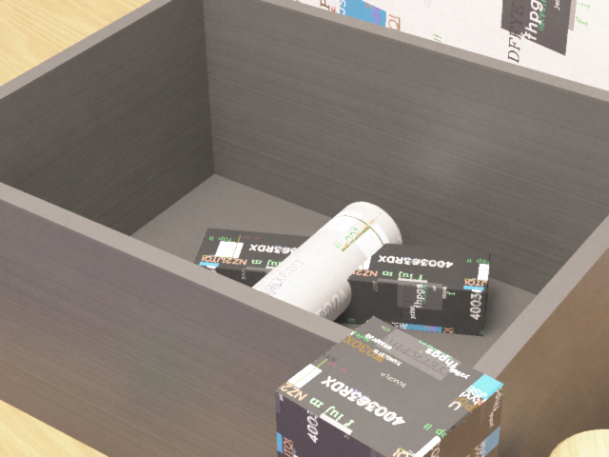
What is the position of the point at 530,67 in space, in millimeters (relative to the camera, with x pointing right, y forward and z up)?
(211, 1261, 151)

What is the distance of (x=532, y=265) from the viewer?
94.3cm

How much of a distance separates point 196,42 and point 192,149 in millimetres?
89

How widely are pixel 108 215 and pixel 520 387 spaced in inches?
16.46

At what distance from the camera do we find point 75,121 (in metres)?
0.926

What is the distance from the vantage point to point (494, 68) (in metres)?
0.880

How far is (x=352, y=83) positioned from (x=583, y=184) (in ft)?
0.596

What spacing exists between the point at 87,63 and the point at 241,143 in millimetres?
175

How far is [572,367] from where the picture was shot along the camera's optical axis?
28.81 inches

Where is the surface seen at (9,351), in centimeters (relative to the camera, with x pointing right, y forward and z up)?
(-18.3, 84.1, -7.7)

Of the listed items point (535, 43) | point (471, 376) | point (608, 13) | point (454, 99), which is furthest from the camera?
point (535, 43)

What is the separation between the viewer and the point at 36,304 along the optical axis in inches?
31.36

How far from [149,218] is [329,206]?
0.453 feet

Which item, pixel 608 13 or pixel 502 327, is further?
pixel 608 13

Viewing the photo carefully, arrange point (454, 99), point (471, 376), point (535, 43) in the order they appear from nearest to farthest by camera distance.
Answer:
point (471, 376), point (454, 99), point (535, 43)

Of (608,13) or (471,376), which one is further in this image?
(608,13)

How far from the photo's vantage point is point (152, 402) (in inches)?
30.53

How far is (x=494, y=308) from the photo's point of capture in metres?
0.942

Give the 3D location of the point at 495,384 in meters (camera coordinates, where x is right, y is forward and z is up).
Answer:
(0.079, 0.558, -0.064)

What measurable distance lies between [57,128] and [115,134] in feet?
0.208

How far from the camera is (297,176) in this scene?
103.7cm

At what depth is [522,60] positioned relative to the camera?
1.265m
